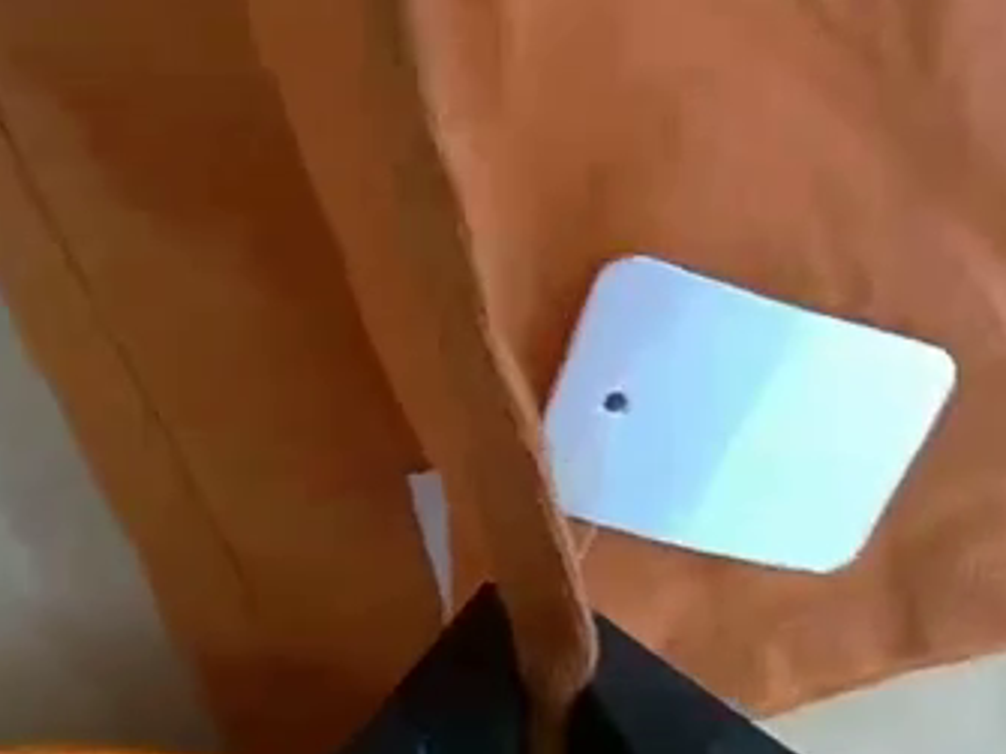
The width of the white tag at (746, 407) is 36 millimetres.
